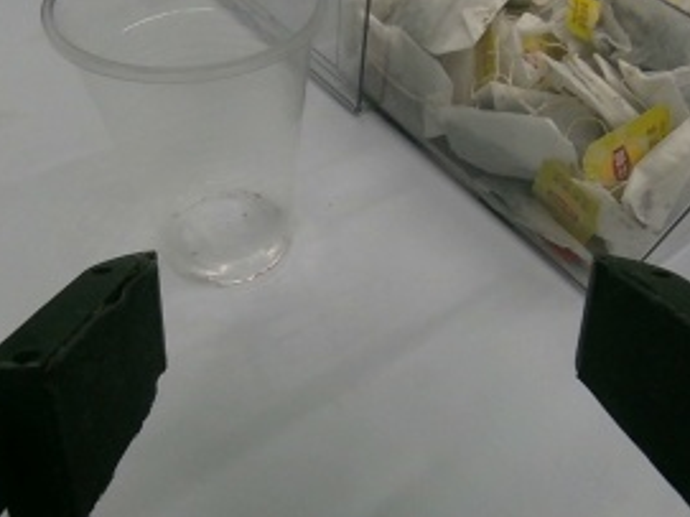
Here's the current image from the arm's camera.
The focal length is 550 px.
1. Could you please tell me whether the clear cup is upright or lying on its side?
It is upright.
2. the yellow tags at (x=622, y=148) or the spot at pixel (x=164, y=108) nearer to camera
spot at pixel (x=164, y=108)
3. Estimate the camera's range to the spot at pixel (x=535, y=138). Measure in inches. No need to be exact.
7
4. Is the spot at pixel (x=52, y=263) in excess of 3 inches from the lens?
yes
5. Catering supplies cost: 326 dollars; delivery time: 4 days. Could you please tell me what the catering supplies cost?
326 dollars
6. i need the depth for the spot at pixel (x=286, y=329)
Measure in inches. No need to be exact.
7
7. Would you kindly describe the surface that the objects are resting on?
They are resting on a plain white surface.
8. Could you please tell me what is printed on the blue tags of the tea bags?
The visible tags are yellow, not blue.
